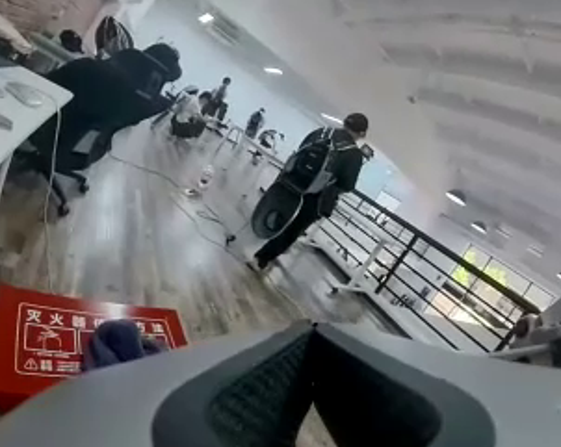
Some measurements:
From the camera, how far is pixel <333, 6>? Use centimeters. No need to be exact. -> About 346 cm.
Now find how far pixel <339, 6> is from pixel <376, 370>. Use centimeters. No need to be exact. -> Best guess: 488 cm.
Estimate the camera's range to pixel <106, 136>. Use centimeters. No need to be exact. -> Pixel <106, 136> sits about 138 cm away.
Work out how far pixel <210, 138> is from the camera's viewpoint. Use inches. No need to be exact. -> Estimated at 185 in.
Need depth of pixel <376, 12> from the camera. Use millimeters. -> Looks like 3185 mm.
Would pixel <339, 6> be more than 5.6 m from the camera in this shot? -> no
